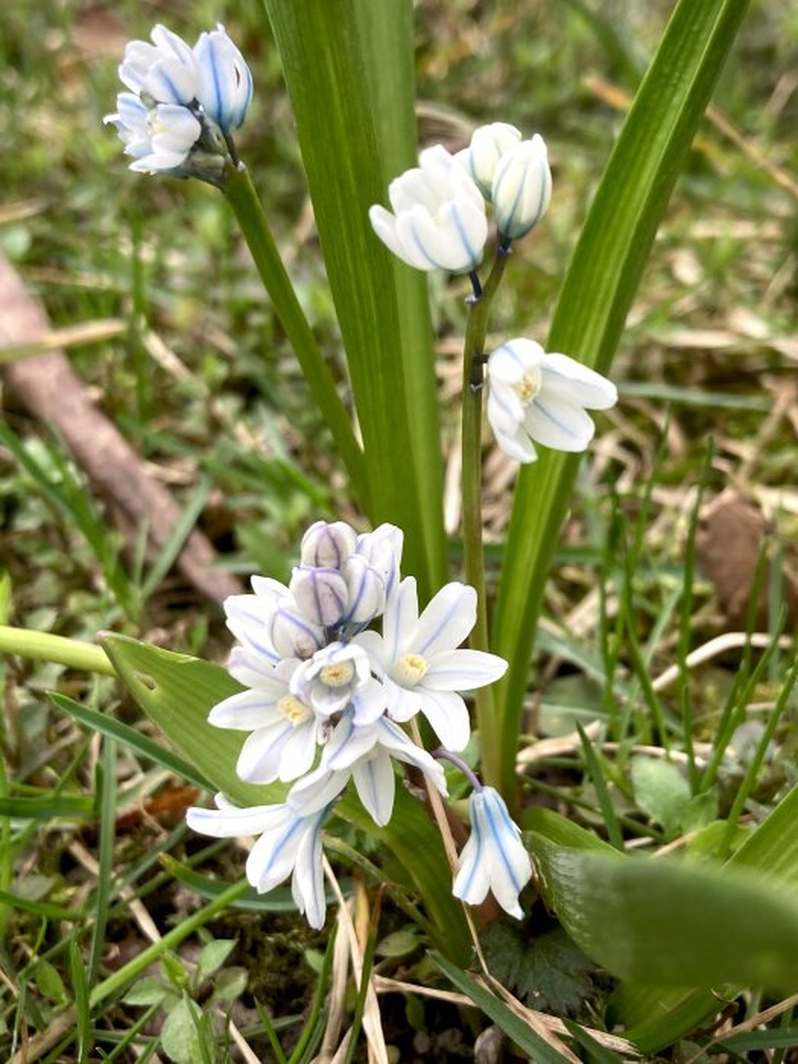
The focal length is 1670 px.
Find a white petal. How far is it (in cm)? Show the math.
Pixel: (310, 876)
Opposite edges: (310, 926), (318, 817)
Span in pixels = √((318 − 310)² + (926 − 817)²) = 109 px
True span ≈ 1.4 cm
Depth = focal length × true span ÷ span in pixels = 1670 × 1.4 ÷ 109 = 21.4 cm
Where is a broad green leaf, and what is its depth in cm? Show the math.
Pixel: (219, 754)
Opposite edges: (104, 645), (468, 946)
Span in pixels = √((468 − 104)² + (946 − 645)²) = 472 px
True span ≈ 6.4 cm
Depth = focal length × true span ÷ span in pixels = 1670 × 6.4 ÷ 472 = 22.6 cm
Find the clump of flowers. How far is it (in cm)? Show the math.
Pixel: (353, 707)
Opposite edges: (319, 926), (335, 522)
Span in pixels = √((335 − 319)² + (926 − 522)²) = 404 px
True span ≈ 5.0 cm
Depth = focal length × true span ÷ span in pixels = 1670 × 5.0 ÷ 404 = 20.7 cm
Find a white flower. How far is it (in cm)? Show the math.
Pixel: (430, 658)
Opposite edges: (411, 576), (449, 748)
Span in pixels = √((449 − 411)² + (748 − 576)²) = 176 px
True span ≈ 2.2 cm
Depth = focal length × true span ÷ span in pixels = 1670 × 2.2 ÷ 176 = 20.9 cm
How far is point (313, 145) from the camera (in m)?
0.227
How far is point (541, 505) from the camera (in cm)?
25.6
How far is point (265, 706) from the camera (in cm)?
20.6
